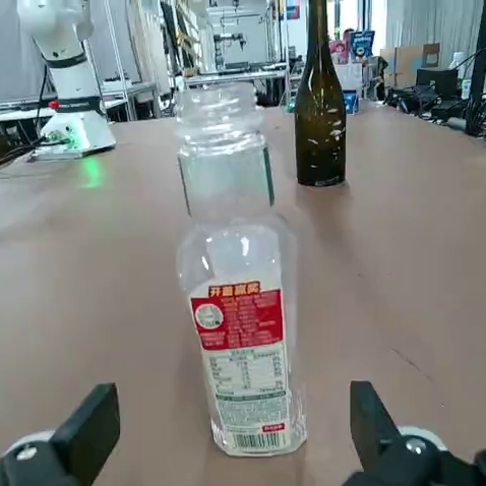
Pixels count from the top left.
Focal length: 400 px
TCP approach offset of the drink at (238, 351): 31mm
